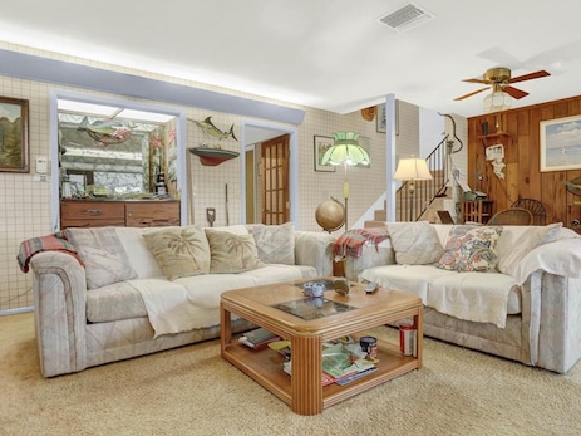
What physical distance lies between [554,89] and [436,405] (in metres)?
4.82

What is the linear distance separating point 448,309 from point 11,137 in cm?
393

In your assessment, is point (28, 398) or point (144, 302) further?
point (144, 302)

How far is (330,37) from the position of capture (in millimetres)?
3260

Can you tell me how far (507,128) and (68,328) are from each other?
6.35 metres

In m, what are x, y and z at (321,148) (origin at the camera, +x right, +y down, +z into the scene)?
(0.48, -1.05, 5.66)

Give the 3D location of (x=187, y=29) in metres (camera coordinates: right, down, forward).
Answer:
(-0.87, -1.60, 3.16)

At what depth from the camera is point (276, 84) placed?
455 cm

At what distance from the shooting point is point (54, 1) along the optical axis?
2.72 m

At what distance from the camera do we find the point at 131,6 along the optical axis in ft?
9.20

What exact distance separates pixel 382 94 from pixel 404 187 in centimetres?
226

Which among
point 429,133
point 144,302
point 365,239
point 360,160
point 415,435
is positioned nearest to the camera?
point 415,435

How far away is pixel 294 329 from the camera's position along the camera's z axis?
5.50 ft

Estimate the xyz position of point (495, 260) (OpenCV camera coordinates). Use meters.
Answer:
(1.50, 0.31, 2.72)

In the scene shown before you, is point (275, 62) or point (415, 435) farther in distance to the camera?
point (275, 62)

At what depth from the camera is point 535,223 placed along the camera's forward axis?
552 cm

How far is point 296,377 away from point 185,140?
11.3ft

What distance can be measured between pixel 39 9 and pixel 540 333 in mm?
4046

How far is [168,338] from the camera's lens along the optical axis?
8.00ft

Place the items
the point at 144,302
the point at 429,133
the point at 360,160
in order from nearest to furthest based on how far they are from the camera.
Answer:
the point at 144,302 < the point at 360,160 < the point at 429,133

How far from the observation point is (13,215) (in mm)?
3461

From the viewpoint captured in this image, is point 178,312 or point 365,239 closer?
point 178,312

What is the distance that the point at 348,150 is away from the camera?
3.67 m
